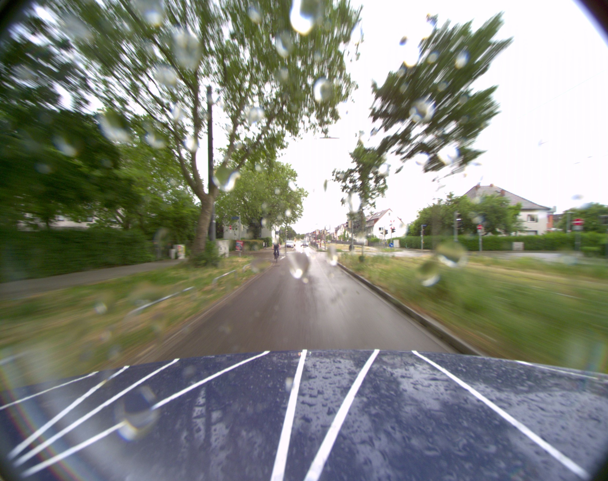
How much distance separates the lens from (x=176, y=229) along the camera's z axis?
15.4 m

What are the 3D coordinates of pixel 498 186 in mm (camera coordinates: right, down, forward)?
(39110, -11366, 43190)

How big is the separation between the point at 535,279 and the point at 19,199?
1982 centimetres

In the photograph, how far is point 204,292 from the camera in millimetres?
6642

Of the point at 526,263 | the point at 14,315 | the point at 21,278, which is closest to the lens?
the point at 14,315

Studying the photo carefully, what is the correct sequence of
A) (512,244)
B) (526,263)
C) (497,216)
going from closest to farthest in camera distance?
(526,263)
(512,244)
(497,216)

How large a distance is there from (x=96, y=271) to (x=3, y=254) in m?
3.22

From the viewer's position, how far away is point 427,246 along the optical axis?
33.4 m

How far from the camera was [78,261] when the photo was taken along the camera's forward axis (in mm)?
8762

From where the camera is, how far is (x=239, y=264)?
1370 centimetres

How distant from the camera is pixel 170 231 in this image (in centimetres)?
1503

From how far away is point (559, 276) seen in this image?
900 cm

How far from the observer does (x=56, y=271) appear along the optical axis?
26.3 feet

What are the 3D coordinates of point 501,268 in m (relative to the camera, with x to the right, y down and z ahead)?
(10.50, 1.38, 11.44)

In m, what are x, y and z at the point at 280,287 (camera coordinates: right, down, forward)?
(-0.89, 1.63, 7.82)

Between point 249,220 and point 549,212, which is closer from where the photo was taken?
point 249,220

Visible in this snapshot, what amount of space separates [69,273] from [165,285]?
4.72 metres

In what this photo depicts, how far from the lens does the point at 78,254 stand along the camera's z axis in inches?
346

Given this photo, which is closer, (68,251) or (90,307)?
(90,307)

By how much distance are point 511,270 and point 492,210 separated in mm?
21966

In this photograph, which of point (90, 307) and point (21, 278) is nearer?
point (90, 307)

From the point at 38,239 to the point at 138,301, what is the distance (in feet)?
18.0

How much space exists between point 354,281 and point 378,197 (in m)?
5.36
